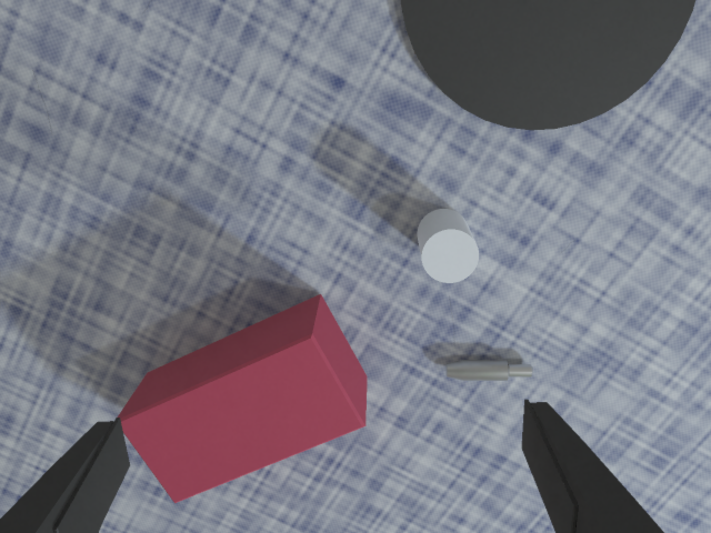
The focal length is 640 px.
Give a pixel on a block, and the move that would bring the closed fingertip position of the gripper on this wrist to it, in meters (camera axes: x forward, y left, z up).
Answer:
(247, 401), offset (0.092, 0.034, -0.012)

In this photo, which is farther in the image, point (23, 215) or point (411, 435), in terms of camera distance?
point (411, 435)

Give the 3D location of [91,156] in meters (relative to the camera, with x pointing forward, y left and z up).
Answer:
(0.250, 0.104, 0.043)

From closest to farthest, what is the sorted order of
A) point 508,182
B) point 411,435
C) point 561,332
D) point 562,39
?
point 562,39
point 508,182
point 561,332
point 411,435

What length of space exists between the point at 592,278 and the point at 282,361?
130 millimetres

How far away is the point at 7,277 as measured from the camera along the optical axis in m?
0.269

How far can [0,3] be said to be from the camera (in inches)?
9.10

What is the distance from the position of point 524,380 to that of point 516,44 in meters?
0.140

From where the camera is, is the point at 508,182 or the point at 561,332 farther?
the point at 561,332

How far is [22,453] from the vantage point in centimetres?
30.1

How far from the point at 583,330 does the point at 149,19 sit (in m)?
0.211

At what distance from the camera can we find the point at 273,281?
0.872 ft

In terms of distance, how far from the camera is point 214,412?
24.3 cm

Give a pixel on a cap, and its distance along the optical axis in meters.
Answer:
(447, 245), 0.228 meters

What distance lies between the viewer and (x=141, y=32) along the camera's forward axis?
233mm

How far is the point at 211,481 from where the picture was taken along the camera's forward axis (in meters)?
0.254

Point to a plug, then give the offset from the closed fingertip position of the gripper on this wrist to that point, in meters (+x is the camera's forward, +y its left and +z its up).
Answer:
[487,370], offset (0.119, -0.063, -0.005)

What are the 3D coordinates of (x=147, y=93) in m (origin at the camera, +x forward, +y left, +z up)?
(0.241, 0.079, 0.065)

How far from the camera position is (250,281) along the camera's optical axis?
266 millimetres
